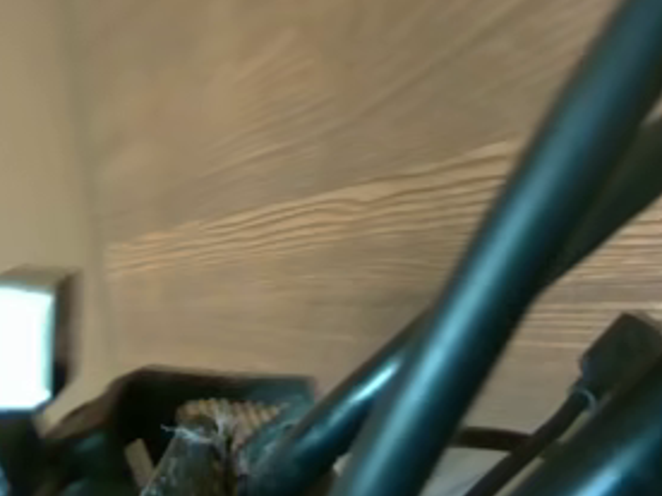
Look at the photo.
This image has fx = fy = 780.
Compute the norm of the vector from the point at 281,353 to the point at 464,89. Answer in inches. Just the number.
10.8
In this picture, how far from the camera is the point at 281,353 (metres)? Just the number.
0.609
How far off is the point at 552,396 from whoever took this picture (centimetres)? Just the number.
40.2
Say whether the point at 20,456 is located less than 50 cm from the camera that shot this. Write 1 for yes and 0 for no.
1
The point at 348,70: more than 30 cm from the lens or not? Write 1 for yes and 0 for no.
1
